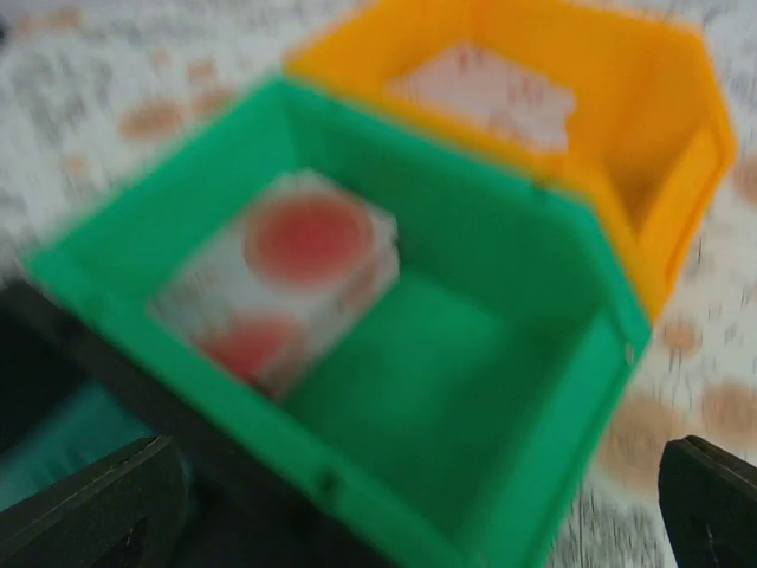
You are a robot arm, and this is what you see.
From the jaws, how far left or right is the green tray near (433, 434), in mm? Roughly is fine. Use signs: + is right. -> 5
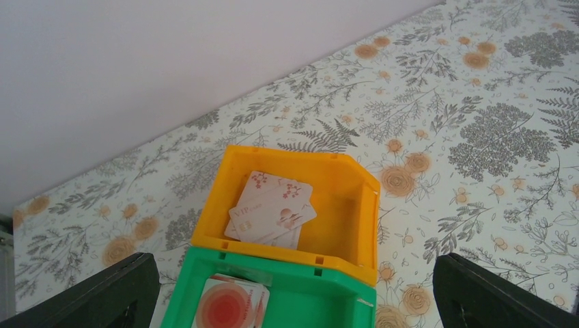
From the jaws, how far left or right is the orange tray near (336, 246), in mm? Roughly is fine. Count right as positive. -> 49
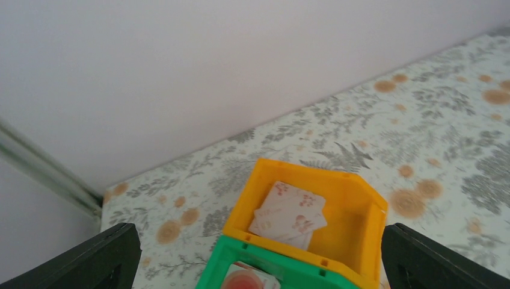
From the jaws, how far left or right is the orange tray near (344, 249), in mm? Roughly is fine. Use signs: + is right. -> 112
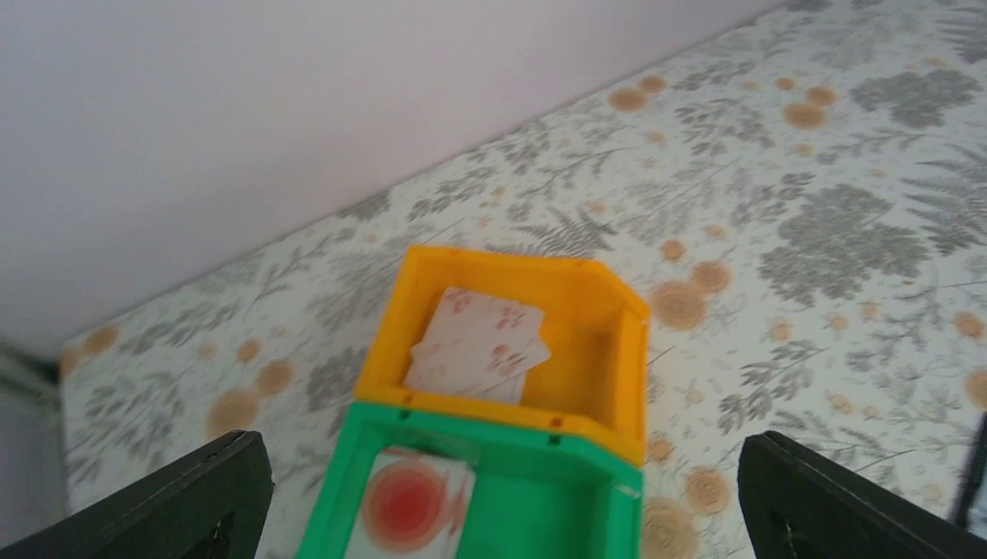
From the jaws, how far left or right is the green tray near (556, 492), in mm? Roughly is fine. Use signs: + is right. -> 37
